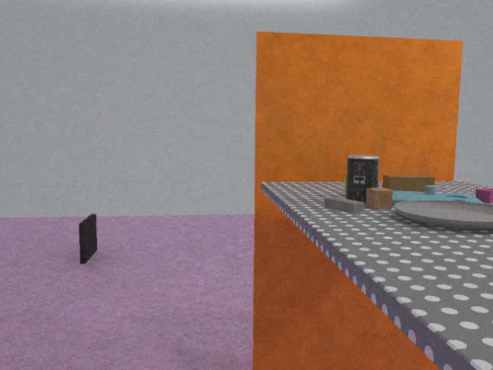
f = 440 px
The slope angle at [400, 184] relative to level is 90 deg.
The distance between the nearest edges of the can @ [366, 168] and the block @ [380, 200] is 2.5 centimetres.
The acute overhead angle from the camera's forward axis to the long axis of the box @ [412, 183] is 88 deg.
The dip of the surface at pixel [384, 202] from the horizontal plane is 90 deg.
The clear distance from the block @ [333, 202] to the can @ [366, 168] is 6.1 centimetres.
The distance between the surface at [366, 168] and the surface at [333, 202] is 12.7 centimetres.
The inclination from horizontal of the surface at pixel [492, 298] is 0 deg.
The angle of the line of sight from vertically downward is 83 deg.
